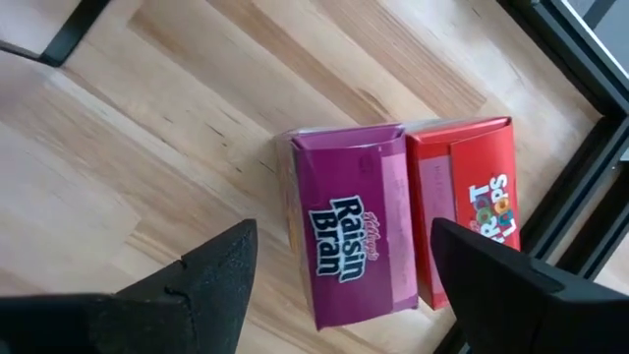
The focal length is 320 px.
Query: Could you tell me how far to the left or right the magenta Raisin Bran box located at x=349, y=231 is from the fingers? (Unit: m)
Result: 0.001 to the left
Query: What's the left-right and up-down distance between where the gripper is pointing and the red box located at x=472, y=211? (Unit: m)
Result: 0.048 to the right / 0.000 up
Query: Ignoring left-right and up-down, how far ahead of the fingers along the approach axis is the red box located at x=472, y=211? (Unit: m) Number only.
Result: 0.014
